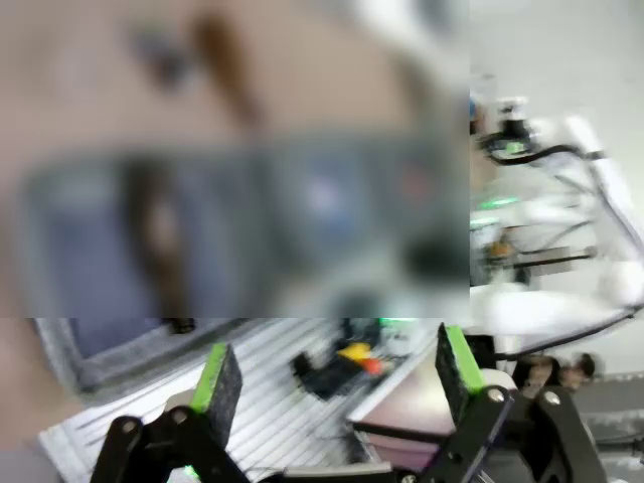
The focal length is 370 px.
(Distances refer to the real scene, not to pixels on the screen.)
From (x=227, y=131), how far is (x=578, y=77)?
3106 mm

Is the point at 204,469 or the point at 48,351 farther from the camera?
the point at 48,351

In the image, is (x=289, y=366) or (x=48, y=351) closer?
(x=48, y=351)

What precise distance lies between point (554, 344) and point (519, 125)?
53.9 cm

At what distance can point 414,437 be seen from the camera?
61.9 cm

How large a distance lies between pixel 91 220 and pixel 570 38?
11.122 feet

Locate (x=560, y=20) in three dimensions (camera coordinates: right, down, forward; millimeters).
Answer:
(1985, -1880, 2136)

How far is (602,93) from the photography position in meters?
2.18

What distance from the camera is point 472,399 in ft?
0.32

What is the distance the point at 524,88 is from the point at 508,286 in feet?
8.38

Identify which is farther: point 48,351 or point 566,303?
point 566,303

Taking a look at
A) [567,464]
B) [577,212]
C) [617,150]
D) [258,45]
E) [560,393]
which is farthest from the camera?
[617,150]

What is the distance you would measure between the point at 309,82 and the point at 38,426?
73.4 centimetres

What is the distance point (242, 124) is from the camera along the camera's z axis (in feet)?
1.79

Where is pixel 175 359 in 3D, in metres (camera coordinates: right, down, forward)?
(-0.153, 0.118, 0.349)

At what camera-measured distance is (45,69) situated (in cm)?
30.3

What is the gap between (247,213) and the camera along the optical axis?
1.491 feet

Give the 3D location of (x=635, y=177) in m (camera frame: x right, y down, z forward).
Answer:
(2.650, -0.588, 2.225)

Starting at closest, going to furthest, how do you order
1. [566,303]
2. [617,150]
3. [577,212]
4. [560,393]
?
[560,393]
[566,303]
[577,212]
[617,150]

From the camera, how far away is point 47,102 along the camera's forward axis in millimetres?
310

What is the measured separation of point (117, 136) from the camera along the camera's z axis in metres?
0.38

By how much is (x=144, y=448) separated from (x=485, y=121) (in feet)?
9.97

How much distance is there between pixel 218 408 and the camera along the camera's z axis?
4.42 inches
